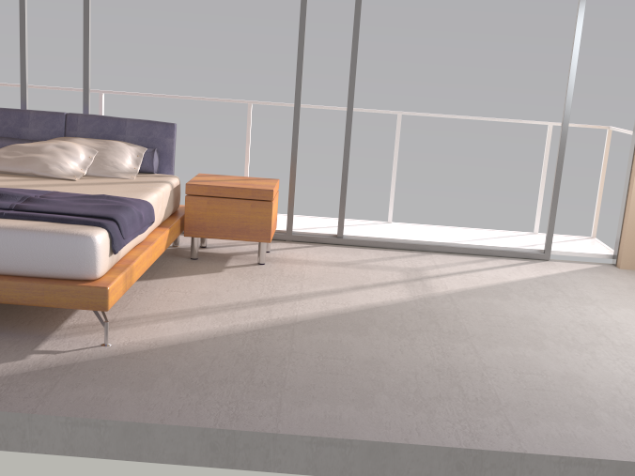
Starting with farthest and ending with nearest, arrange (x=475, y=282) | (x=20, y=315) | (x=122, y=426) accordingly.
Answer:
(x=475, y=282) > (x=20, y=315) > (x=122, y=426)

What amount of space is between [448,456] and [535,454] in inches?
13.7

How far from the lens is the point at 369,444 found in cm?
334

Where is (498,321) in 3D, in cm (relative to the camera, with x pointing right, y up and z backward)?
(110, -51, -509)

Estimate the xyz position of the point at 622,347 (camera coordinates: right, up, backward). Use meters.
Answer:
(1.74, -0.63, -4.75)

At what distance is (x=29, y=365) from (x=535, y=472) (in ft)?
7.58

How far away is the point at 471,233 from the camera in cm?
743

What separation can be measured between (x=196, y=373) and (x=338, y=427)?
32.5 inches

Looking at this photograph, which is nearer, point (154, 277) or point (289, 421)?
point (289, 421)

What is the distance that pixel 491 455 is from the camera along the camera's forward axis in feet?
10.9

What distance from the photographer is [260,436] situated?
11.0 ft

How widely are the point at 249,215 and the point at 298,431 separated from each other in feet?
9.09

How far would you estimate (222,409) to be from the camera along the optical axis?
3525mm

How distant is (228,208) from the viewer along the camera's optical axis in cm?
594

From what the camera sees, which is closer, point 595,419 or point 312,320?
point 595,419

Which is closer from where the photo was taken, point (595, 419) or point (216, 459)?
point (216, 459)

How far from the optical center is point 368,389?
3.87 m

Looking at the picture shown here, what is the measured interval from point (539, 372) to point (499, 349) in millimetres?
347

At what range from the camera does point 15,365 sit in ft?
12.6

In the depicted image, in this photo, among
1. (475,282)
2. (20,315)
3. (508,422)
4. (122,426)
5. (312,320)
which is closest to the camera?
(122,426)

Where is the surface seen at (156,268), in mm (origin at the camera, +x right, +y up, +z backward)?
(-1114, -215, -5744)

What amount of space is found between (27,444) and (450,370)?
204 centimetres

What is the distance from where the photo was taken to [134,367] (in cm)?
392
